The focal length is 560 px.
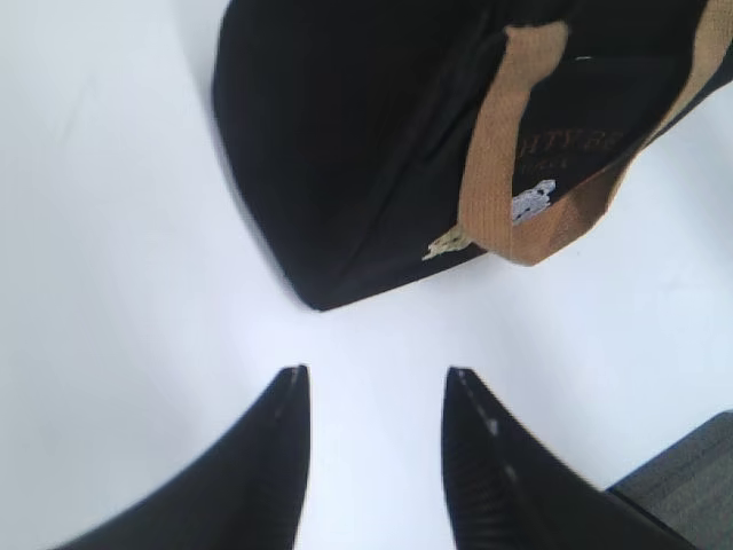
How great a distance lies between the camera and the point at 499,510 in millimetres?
76

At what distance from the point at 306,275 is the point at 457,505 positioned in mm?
153

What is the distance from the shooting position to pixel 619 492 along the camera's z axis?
28.9 centimetres

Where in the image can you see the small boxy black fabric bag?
(378, 138)

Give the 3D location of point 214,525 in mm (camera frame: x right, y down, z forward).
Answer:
(-18, 31, 65)

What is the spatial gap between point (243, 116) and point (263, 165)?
0.026m

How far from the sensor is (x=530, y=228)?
0.271 meters

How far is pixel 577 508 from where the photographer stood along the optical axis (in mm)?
70

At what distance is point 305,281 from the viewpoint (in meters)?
0.247

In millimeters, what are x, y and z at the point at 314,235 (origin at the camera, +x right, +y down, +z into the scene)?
(-23, -10, 235)

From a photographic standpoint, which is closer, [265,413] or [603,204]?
[265,413]

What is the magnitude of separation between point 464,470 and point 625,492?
23.8 centimetres

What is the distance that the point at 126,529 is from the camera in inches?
2.52

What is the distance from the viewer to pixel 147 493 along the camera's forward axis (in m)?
0.209

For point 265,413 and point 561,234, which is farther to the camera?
point 561,234

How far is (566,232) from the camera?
10.78 inches

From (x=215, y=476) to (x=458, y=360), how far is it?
200mm
